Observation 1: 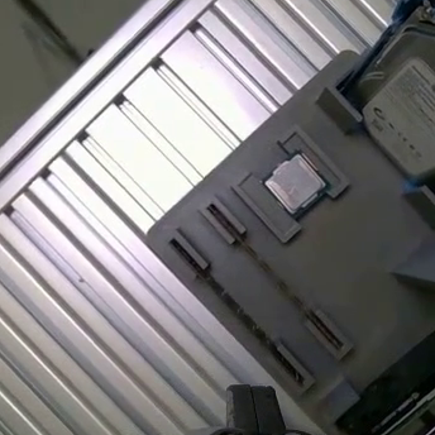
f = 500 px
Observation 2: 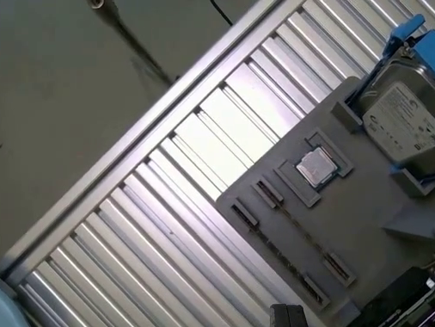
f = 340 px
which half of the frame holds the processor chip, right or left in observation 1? Right
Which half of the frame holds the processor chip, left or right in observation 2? Right
